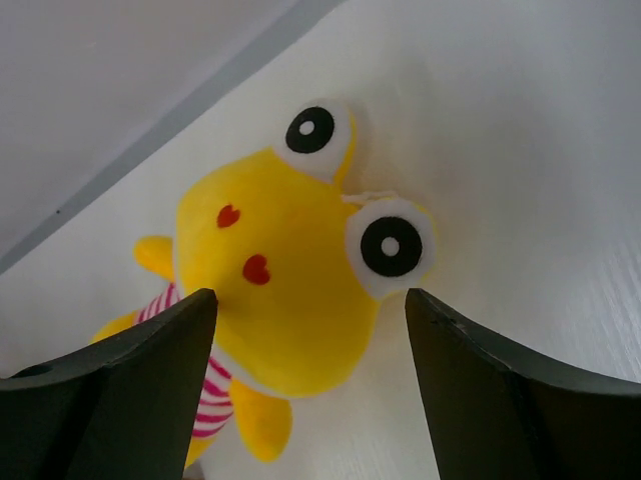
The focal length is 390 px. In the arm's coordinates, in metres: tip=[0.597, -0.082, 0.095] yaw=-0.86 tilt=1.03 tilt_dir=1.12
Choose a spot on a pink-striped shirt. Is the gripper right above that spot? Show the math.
Pink-striped shirt: pixel (214, 412)
Spot straight below the gripper: (310, 296)
Offset right in the image ~ -0.072 m
Offset up in the image ~ -0.065 m
Image right, in the arm's axes = (cos(yaw), sin(yaw)) = (cos(-0.86), sin(-0.86)) = (0.652, -0.758)
Image up, in the arm's axes = (-sin(yaw), cos(yaw)) = (0.758, 0.652)
Move = offset right * image right + offset up * image up = -0.072 * (0.652, -0.758) + (-0.065) * (0.758, 0.652) = (-0.096, 0.012) m
Goal = tip + move = (0.597, -0.082) + (-0.096, 0.012) = (0.501, -0.070) m
Distance to move = sqrt((-0.096)**2 + 0.012**2) = 0.097 m
Lined up (within 0.02 m)? 0.097 >= 0.02, so no
